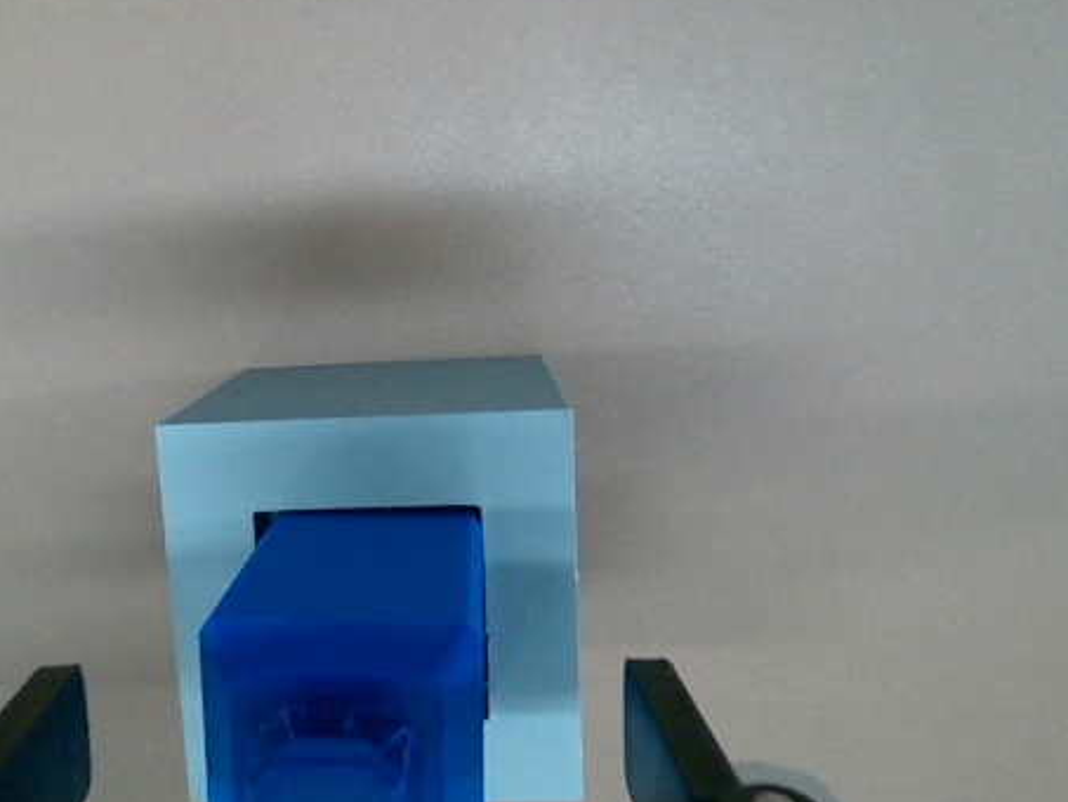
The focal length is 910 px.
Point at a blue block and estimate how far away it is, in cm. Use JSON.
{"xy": [345, 638], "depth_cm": 14.5}
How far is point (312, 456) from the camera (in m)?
0.201
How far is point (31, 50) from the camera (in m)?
0.268
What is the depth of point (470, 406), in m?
0.206
